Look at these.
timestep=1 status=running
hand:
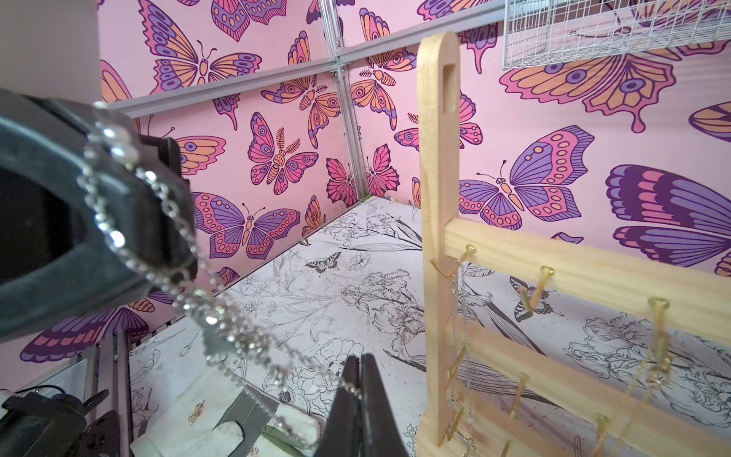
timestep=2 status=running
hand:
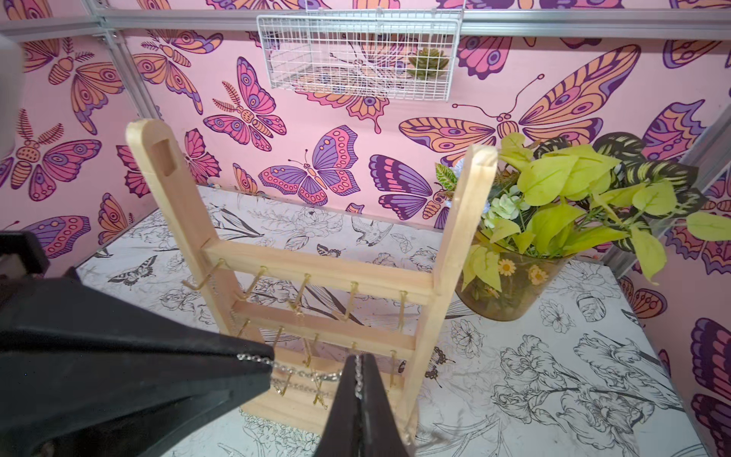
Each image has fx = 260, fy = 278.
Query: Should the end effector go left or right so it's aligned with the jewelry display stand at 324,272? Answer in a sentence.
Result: It's left for the jewelry display stand at 324,272.
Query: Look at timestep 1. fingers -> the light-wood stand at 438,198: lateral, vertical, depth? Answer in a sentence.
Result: Move 47 millimeters right, 31 millimeters up and 84 millimeters forward.
